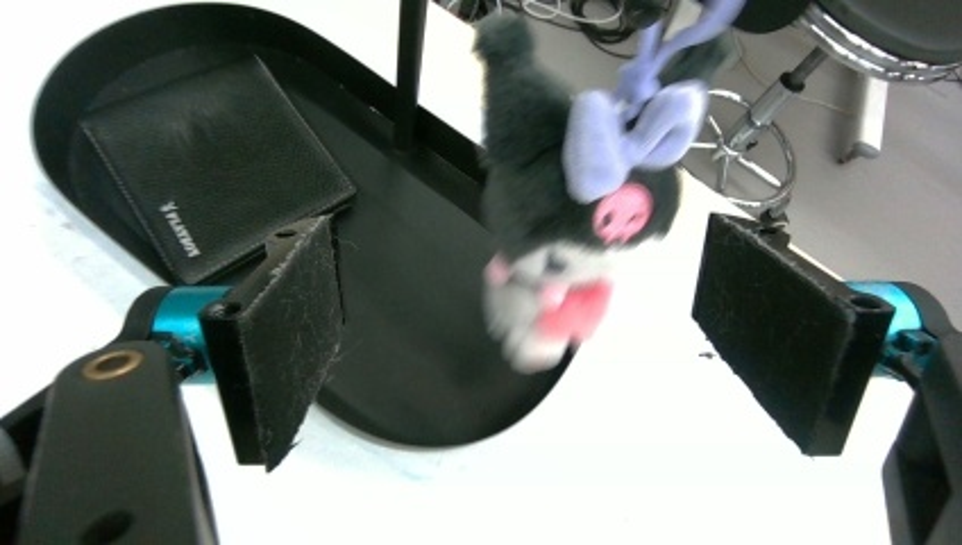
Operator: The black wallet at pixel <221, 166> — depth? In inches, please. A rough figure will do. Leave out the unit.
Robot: 10
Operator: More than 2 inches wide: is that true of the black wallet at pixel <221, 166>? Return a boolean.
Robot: True
